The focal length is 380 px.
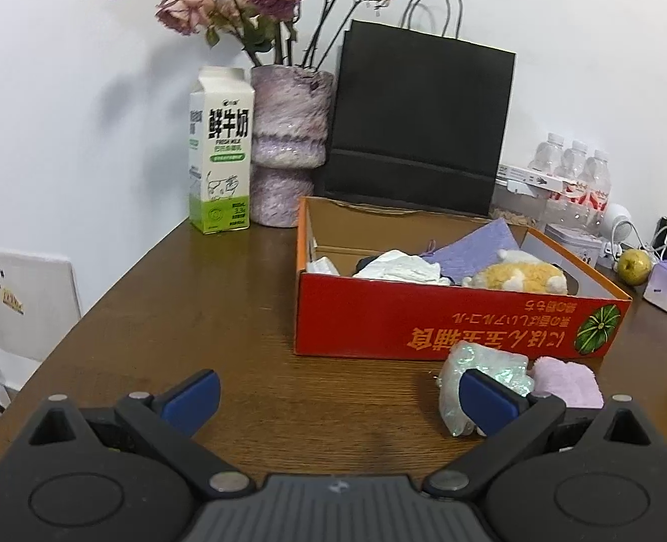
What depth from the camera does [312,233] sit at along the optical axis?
0.472 metres

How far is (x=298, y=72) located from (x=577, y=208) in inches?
21.78

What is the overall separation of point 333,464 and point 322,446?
1.4 centimetres

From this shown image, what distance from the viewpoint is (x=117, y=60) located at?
53.9 cm

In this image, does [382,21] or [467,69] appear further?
[382,21]

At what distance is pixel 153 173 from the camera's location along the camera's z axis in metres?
0.632

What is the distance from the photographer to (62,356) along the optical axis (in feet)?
0.767

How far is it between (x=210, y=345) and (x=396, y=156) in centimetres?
37.9

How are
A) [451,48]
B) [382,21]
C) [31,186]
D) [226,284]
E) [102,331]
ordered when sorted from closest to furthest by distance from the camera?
1. [102,331]
2. [226,284]
3. [451,48]
4. [382,21]
5. [31,186]

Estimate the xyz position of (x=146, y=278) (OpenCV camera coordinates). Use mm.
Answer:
(-200, 7, 365)

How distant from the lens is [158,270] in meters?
0.387

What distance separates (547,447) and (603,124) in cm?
78.4

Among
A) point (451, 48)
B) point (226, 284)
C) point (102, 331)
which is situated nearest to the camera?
point (102, 331)

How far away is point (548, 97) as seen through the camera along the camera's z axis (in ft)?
1.861

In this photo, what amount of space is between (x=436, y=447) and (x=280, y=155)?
0.420 m

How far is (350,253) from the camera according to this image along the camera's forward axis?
0.485 meters

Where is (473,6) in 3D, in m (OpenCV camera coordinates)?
(0.244, -0.470, 0.506)

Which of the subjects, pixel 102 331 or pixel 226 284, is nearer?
pixel 102 331

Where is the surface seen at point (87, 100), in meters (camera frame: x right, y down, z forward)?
(-0.486, -0.339, 0.566)

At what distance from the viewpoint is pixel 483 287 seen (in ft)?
1.076

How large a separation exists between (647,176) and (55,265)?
137.9 centimetres

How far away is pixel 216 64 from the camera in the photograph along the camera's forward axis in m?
0.557

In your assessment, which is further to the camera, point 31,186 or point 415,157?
point 31,186
